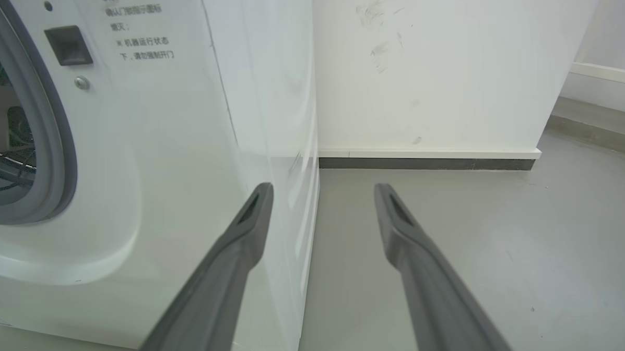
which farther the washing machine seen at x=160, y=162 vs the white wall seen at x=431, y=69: the white wall
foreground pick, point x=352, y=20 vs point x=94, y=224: point x=94, y=224
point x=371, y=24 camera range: 0.639 m
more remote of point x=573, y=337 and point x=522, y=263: point x=522, y=263
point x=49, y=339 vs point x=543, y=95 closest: point x=49, y=339
